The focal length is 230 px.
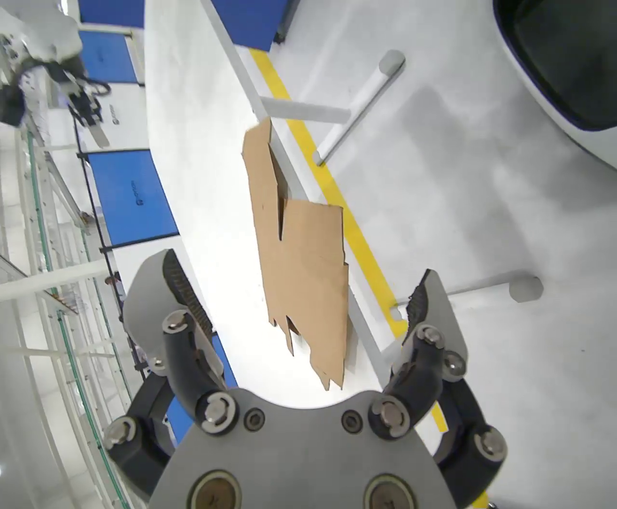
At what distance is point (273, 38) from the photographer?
1060 millimetres

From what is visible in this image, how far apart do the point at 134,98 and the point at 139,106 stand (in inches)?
6.07

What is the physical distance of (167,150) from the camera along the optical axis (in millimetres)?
553

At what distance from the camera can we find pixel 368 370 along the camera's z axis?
0.576 ft

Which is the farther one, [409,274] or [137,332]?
[409,274]

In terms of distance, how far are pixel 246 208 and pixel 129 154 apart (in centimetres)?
385.0

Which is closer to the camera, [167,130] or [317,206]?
[317,206]

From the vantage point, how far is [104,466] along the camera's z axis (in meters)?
4.05

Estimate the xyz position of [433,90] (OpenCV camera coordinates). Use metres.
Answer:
(0.378, -0.484, 0.624)

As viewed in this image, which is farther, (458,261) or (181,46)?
(458,261)

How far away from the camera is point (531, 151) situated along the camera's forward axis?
0.49 meters

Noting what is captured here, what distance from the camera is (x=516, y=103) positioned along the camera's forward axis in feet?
1.59

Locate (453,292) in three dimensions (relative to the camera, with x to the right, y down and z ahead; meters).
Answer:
(0.490, 0.102, 0.724)

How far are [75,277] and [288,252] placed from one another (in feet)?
11.43

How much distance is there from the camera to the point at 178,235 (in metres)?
3.06

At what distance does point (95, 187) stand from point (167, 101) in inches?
132.63

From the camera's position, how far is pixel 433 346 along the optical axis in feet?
0.27
